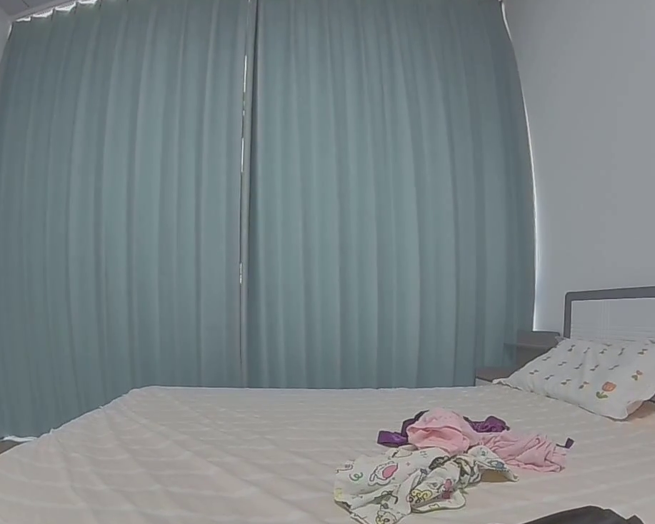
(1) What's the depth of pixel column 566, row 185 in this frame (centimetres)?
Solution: Estimated at 181.7 centimetres.
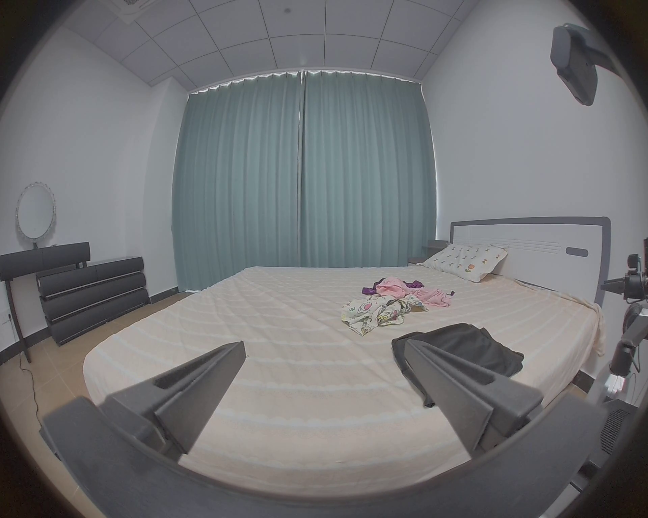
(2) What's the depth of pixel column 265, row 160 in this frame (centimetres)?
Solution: Estimated at 174.7 centimetres.
